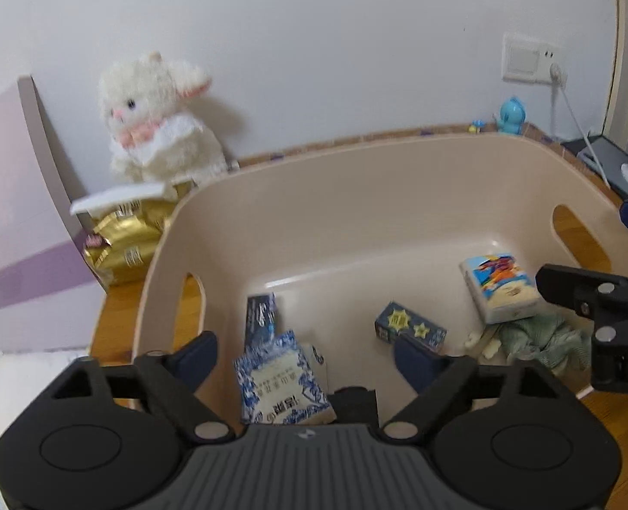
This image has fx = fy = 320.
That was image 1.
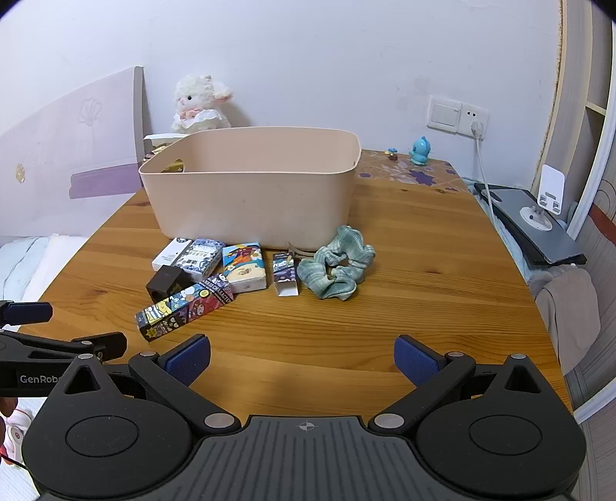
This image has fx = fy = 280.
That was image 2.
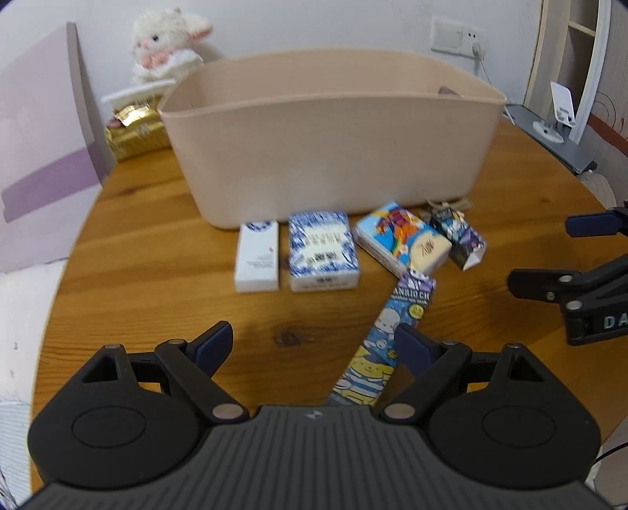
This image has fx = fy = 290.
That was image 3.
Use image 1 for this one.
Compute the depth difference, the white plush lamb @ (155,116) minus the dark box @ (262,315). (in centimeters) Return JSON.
{"estimate_cm": 7.7}
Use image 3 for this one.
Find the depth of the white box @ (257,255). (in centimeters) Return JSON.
{"estimate_cm": 21.7}
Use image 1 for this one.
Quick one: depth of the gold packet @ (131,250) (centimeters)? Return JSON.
{"estimate_cm": 31.0}
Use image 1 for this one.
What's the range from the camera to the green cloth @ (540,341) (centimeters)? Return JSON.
{"estimate_cm": 19.4}
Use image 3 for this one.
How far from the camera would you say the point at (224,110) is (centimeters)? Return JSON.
{"estimate_cm": 15.7}
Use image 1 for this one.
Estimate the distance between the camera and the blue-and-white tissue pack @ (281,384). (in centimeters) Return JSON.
{"estimate_cm": 17.7}
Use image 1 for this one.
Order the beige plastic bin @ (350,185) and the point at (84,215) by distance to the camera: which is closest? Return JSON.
{"estimate": "beige plastic bin @ (350,185)"}
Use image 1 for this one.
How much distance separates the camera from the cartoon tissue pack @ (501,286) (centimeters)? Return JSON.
{"estimate_cm": 22.3}
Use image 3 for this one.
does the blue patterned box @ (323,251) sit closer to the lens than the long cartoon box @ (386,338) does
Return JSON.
{"estimate": false}
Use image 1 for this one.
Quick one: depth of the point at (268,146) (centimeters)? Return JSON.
{"estimate_cm": 50.0}
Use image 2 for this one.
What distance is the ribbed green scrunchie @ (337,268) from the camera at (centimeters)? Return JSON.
{"estimate_cm": 32.6}
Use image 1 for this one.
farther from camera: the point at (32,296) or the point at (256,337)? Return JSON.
{"estimate": "point at (32,296)"}
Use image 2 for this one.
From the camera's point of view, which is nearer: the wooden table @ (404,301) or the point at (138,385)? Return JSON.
{"estimate": "point at (138,385)"}
